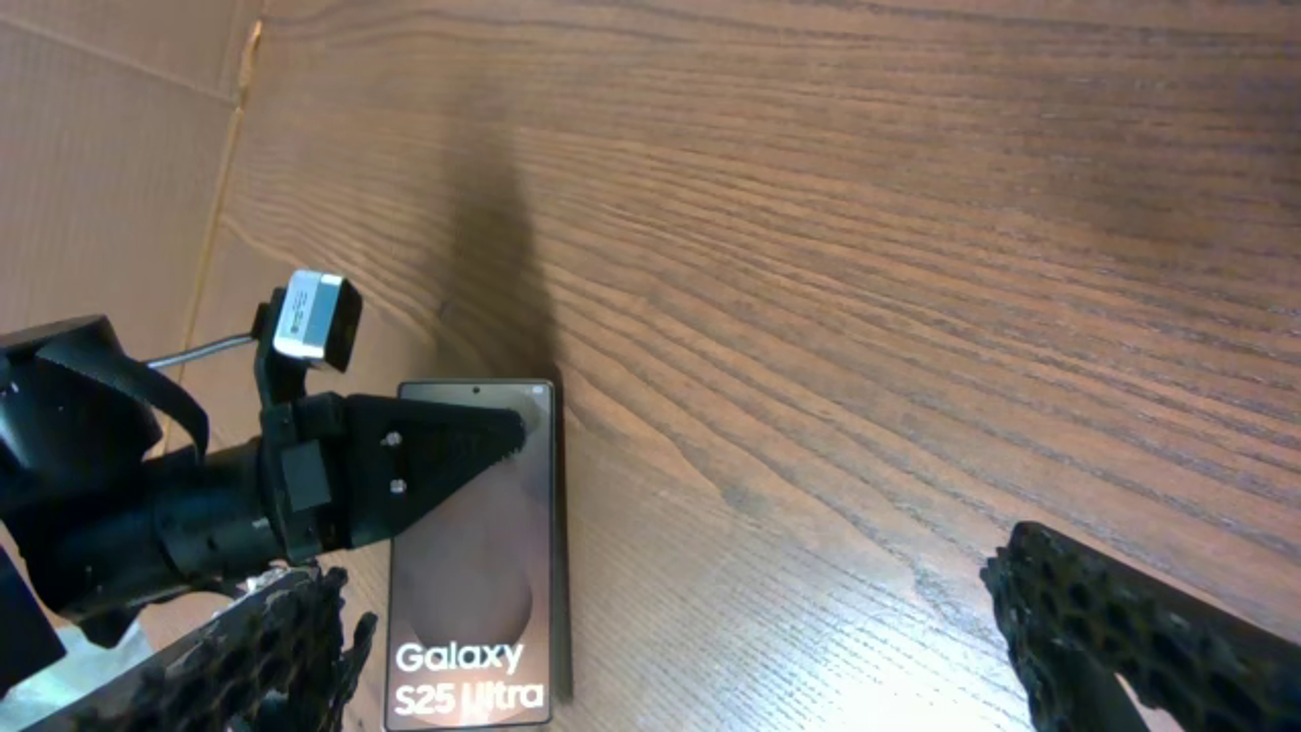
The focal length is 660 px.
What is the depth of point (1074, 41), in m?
0.207
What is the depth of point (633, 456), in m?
0.304
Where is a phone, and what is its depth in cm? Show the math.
Location: (476, 592)
Edge pixels: (391, 556), (560, 556)
Size in the image = 560 - 391 = 169 px
Physical size ≈ 8.0 cm
Distance = focal length * physical size / size in the image = 660 * 8.0 / 169 = 31.2 cm
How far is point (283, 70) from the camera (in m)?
0.614
